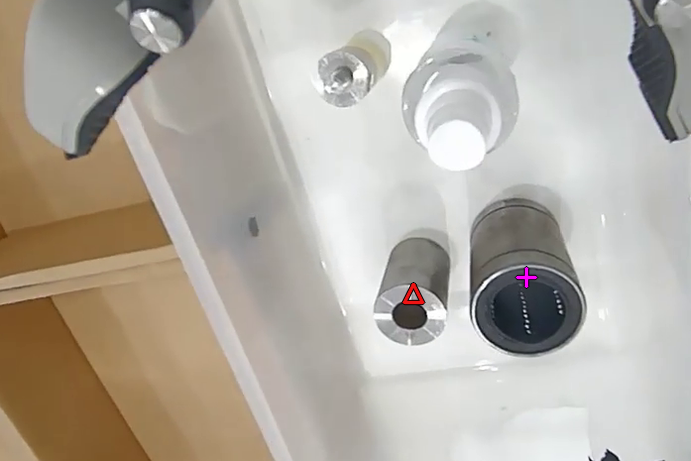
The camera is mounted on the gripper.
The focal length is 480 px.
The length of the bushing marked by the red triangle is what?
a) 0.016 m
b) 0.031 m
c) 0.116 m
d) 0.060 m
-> d)
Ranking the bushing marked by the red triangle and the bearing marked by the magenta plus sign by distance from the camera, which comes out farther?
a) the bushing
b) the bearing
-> a)
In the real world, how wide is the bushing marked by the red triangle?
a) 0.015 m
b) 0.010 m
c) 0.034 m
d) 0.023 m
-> c)
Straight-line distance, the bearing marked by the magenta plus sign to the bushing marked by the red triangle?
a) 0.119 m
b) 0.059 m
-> b)
